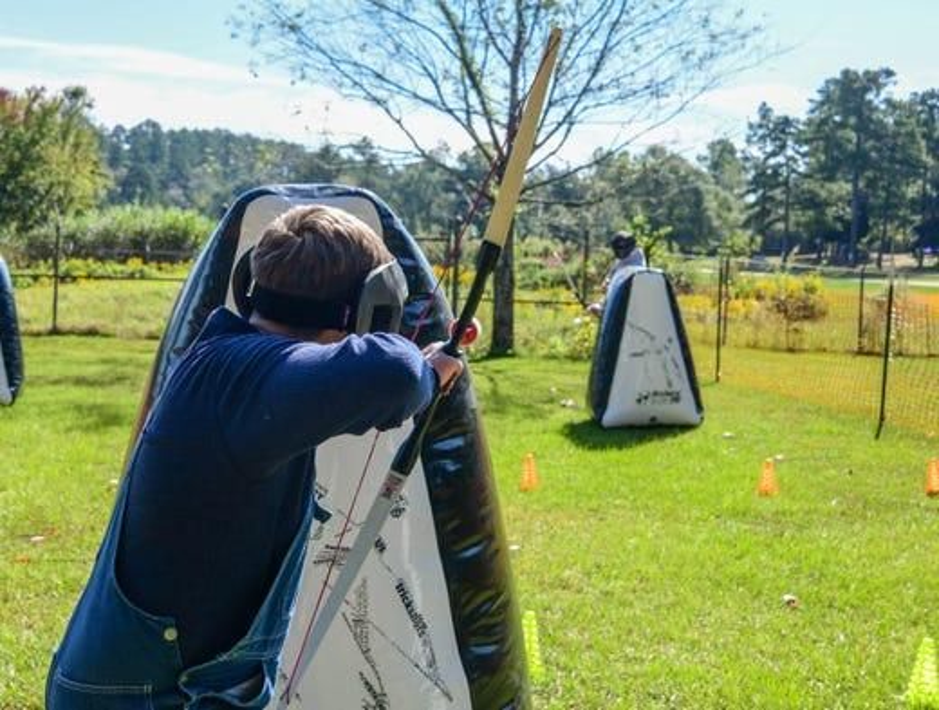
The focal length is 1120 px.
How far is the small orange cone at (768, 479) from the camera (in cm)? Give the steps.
Edges: (768, 457), (768, 496)
Actual size ≈ 28.6 cm
Size in pixels = 496 − 457 = 39 px
Depth = focal length × actual size / size in pixels = 1120 × 28.6 / 39 = 821.3 cm
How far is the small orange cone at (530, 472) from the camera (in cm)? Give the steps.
Edges: (532, 453), (526, 491)
Actual size ≈ 28.7 cm
Size in pixels = √((532 − 526)² + (491 − 453)²) = 38 px
Depth = focal length × actual size / size in pixels = 1120 × 28.7 / 38 = 845.9 cm
